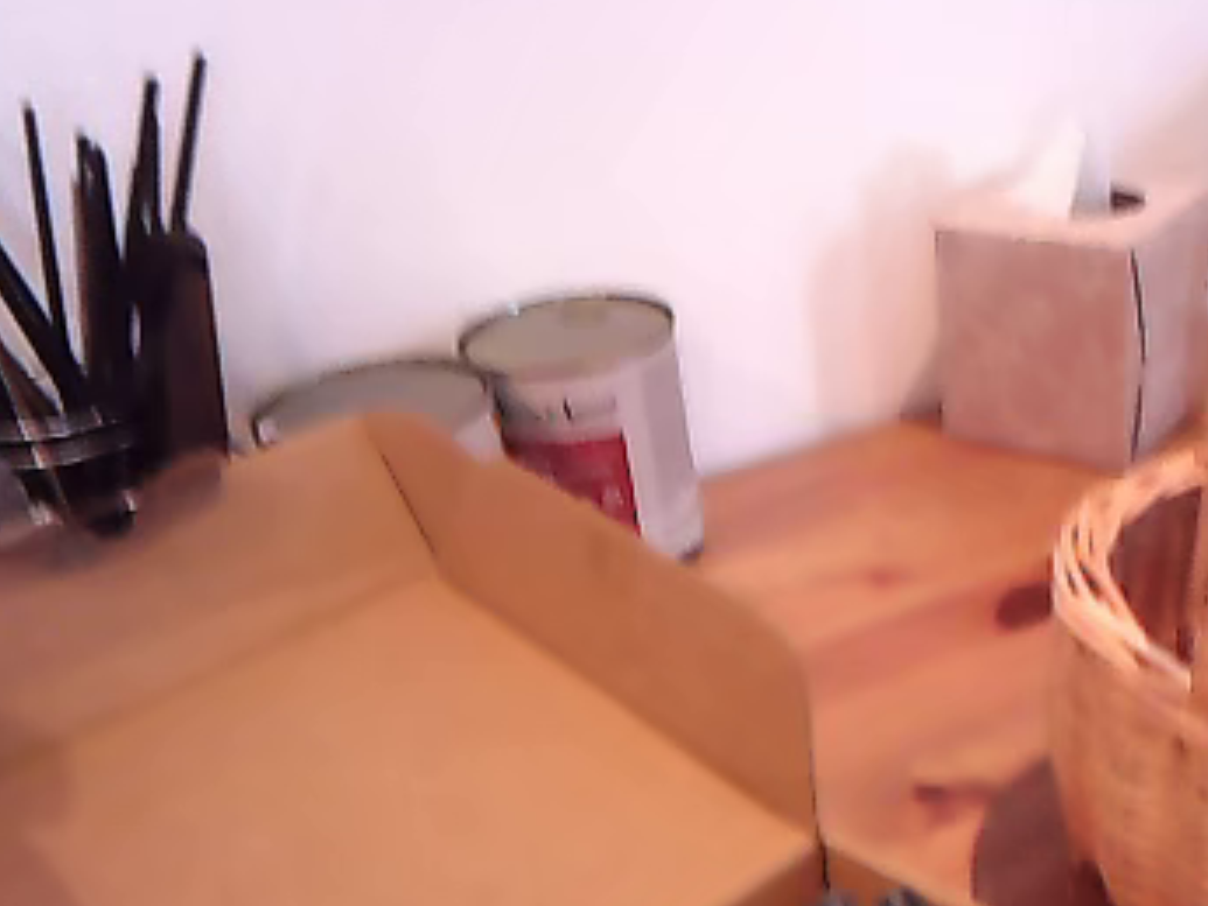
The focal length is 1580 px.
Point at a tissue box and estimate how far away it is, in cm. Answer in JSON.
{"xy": [1073, 320], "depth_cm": 78.0}
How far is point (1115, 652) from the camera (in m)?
0.46
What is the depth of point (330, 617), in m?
0.55
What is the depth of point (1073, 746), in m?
0.50
